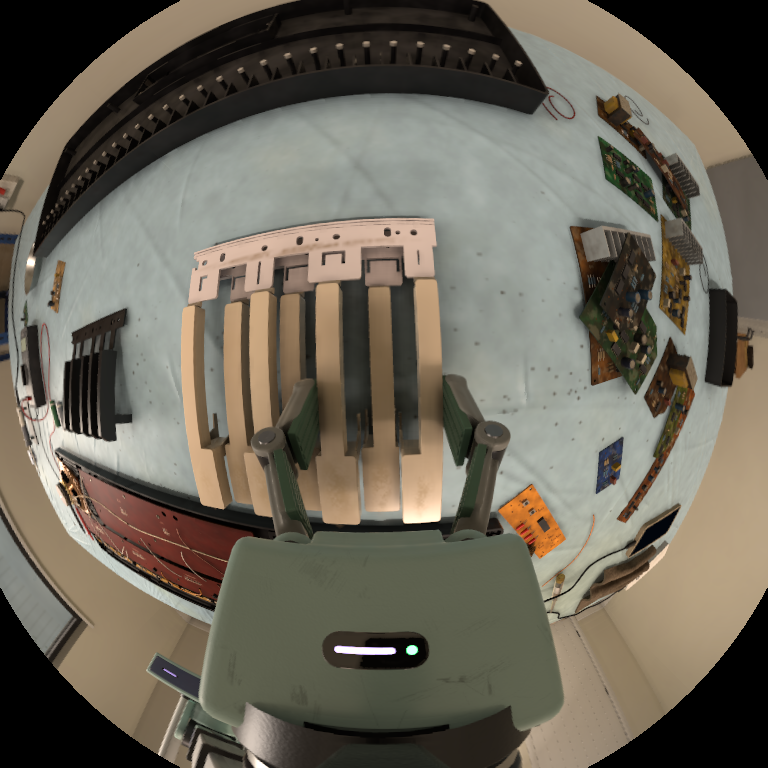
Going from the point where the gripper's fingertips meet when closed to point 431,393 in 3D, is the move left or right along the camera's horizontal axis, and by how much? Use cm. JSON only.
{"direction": "right", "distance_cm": 2.7}

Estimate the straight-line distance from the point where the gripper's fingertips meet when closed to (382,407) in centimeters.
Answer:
1.4

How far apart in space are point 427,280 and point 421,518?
0.134m

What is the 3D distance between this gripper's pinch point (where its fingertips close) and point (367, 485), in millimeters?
53

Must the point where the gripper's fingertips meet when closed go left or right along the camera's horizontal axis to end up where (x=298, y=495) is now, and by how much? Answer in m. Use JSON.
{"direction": "left", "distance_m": 0.031}

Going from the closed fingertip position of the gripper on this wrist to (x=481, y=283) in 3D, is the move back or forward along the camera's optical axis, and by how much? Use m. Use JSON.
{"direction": "forward", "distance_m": 0.031}

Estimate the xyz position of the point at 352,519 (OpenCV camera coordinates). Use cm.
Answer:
(-1.8, 7.9, 13.8)

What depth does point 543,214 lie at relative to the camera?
0.498ft

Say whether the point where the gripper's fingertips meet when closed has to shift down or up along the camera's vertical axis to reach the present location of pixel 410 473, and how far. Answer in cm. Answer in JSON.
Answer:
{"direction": "down", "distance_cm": 3.7}

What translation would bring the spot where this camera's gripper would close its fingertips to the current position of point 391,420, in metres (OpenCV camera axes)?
(0.006, 0.009, 0.014)

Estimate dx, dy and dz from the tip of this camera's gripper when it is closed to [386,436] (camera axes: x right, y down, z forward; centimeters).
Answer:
(0.3, 1.9, 1.4)

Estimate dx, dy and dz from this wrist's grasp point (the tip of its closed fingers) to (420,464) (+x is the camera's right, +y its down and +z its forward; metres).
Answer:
(0.022, 0.032, 0.000)

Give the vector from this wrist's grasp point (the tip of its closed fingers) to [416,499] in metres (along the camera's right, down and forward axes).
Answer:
(0.020, 0.053, 0.001)

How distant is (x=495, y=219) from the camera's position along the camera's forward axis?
0.155 meters

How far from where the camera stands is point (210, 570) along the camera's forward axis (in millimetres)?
212

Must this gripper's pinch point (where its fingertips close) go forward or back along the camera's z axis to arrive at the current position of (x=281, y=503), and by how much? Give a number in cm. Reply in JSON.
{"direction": "back", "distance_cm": 6.3}

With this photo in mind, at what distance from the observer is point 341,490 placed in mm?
136

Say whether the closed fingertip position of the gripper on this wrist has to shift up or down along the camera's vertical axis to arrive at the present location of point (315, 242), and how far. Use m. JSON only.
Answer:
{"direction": "up", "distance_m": 0.096}
